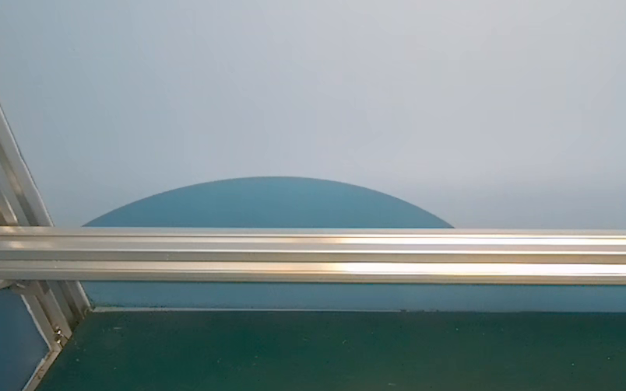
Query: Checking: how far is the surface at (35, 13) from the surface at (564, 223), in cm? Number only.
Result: 41.7
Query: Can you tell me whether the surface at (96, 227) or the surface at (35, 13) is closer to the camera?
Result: surface at (35, 13)
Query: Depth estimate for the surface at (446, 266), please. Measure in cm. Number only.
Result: 38.9
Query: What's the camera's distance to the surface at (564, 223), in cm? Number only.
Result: 40.9
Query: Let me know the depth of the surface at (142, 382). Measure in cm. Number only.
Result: 42.9
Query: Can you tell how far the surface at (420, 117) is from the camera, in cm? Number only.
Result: 38.7
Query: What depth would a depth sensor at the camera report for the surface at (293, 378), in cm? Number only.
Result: 40.8
